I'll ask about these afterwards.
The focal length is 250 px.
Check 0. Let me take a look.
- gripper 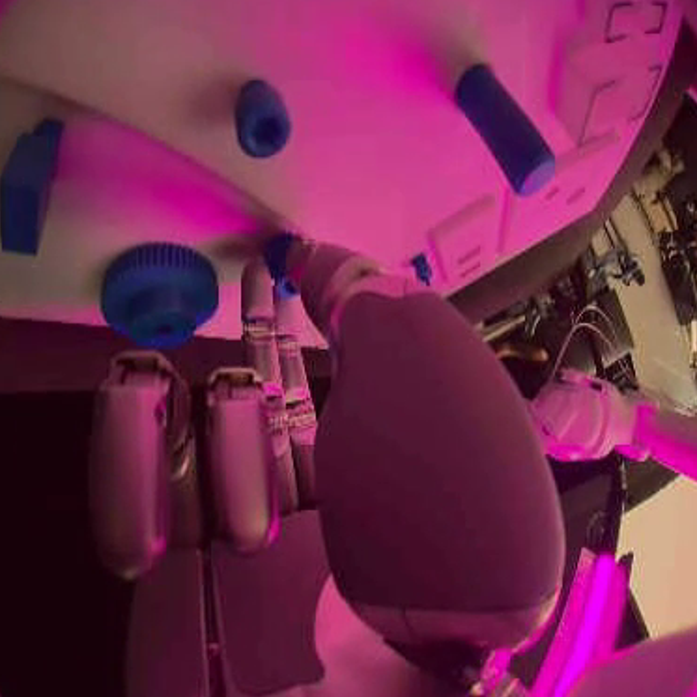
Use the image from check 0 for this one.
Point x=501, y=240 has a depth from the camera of 20.7cm.
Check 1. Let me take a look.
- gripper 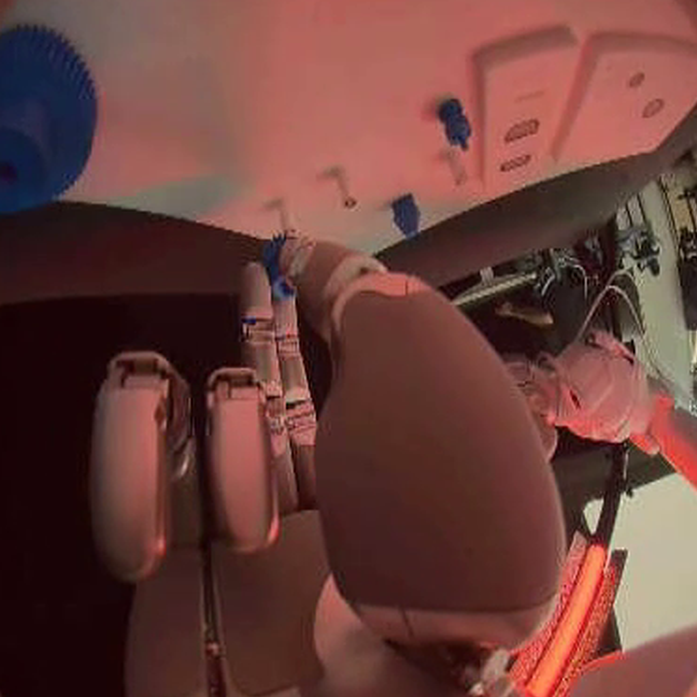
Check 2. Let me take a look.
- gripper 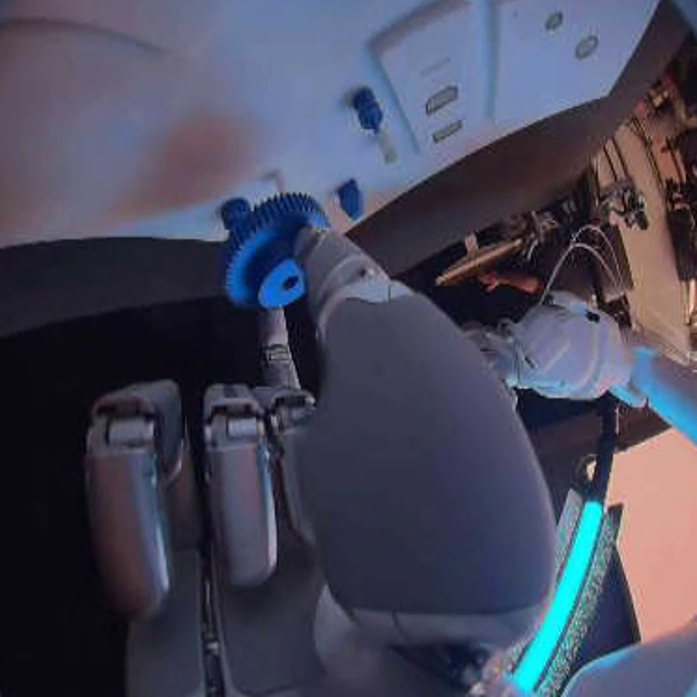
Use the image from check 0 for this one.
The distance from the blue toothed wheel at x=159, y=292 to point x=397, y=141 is 11.6cm.
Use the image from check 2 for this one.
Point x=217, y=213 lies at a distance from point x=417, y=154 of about 16.9cm.
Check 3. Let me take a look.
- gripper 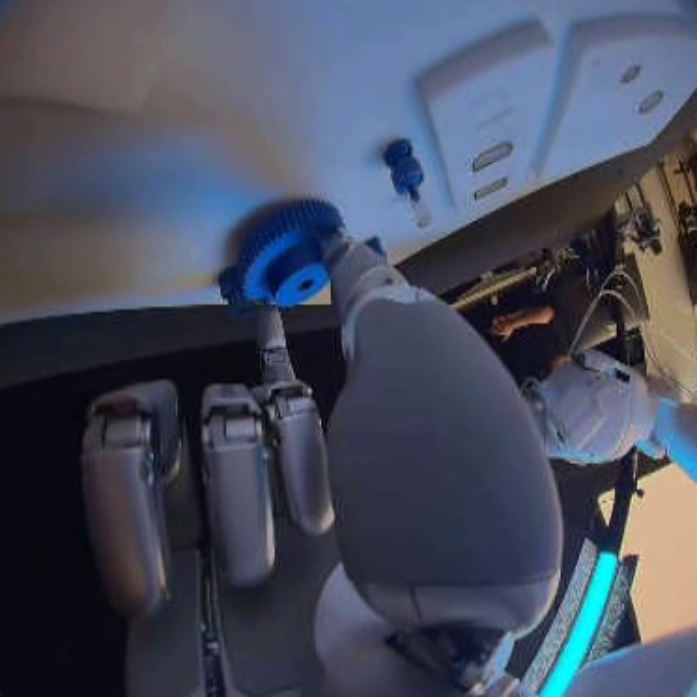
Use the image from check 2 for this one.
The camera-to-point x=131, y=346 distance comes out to 22.0cm.
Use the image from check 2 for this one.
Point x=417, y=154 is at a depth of 19.2cm.
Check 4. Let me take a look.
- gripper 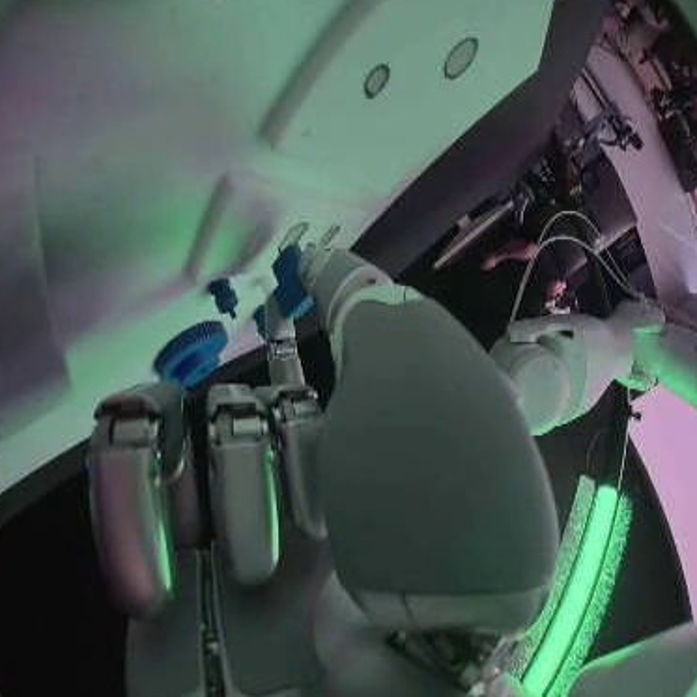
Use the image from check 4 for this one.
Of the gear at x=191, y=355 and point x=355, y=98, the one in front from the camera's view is point x=355, y=98.
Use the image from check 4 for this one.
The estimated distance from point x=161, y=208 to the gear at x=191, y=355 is 11.8cm.
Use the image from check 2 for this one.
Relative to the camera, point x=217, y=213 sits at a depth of 16.2cm.
